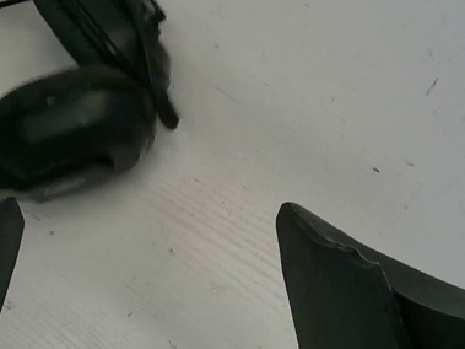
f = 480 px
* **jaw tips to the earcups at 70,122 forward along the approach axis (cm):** 7
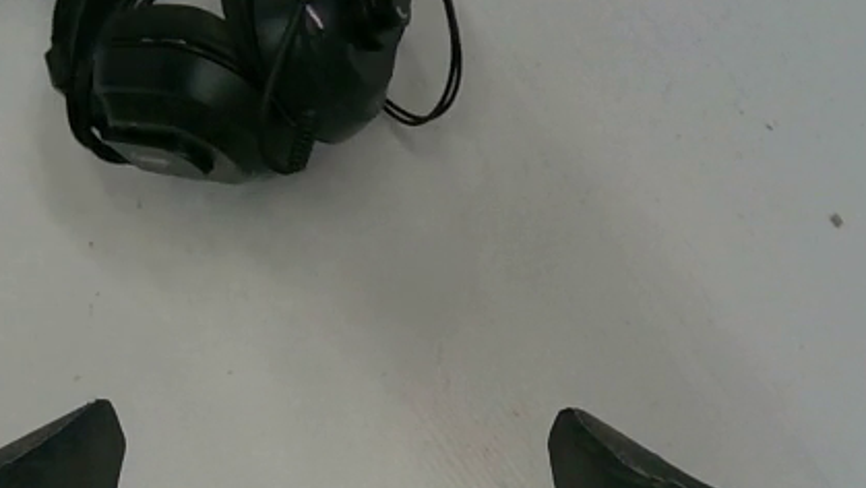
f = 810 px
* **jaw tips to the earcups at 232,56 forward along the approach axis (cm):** 18
